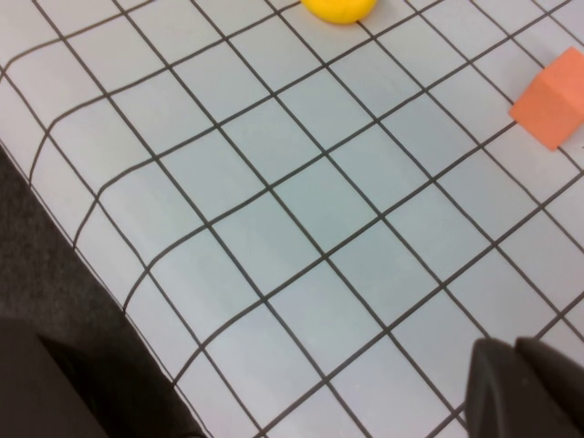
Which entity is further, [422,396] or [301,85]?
[301,85]

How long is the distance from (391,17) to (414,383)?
0.24m

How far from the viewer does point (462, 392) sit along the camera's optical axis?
26.9cm

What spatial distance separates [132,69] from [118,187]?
0.254ft

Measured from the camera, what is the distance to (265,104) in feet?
1.07

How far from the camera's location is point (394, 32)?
0.36 meters

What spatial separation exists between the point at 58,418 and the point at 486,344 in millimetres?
771

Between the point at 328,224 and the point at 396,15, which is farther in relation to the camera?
the point at 396,15

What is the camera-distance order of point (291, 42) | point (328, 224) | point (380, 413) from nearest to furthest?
point (380, 413)
point (328, 224)
point (291, 42)

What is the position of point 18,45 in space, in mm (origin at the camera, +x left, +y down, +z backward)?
(154, -104, -321)

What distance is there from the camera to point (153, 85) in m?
0.32

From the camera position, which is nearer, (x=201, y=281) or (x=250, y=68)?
(x=201, y=281)

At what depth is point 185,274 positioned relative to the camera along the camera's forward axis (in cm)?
27.7

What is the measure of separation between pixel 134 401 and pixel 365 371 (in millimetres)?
681

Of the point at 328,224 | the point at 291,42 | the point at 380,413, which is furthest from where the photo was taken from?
the point at 291,42

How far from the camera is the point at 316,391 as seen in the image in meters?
0.26

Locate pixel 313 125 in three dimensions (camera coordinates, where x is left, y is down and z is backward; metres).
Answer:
(-0.017, -0.059, -0.324)

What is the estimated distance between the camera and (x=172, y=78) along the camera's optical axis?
325 millimetres

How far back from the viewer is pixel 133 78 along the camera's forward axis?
0.32 m

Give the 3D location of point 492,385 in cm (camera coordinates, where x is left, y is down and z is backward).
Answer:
(-3.5, 2.7, -9.4)

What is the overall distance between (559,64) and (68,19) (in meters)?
0.29

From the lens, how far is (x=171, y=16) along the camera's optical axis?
1.127 feet

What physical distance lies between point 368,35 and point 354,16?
0.054 ft
